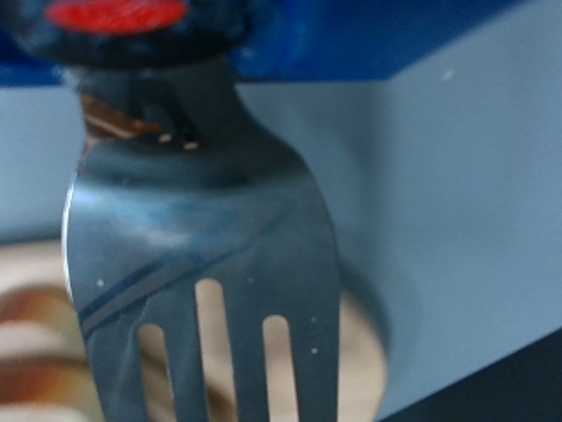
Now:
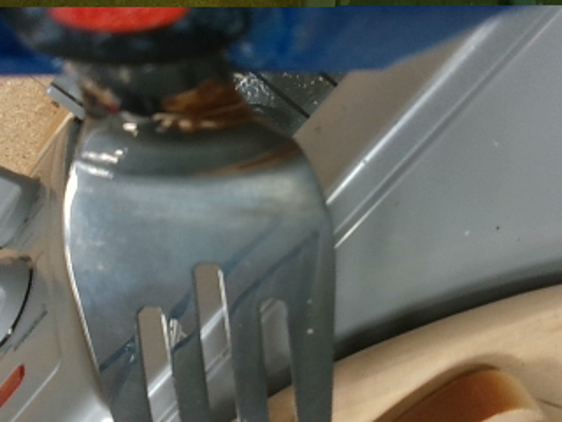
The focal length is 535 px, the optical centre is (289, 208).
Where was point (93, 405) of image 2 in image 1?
out of view
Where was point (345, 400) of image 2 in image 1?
out of view
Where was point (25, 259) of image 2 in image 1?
out of view
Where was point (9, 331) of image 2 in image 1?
out of view
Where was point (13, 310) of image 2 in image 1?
out of view
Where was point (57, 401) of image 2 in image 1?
out of view
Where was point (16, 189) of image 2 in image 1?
out of view
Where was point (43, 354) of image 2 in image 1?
out of view
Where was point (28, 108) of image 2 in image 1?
out of view
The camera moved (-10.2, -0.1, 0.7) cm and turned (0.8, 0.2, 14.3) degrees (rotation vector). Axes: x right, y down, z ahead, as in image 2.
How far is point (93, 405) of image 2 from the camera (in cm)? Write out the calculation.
Same point in image 1: out of view, so can't triangulate
Estimated depth ≈ 14.9 cm
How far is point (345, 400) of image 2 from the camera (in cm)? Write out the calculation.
Same point in image 1: out of view, so can't triangulate
Estimated depth ≈ 13.2 cm
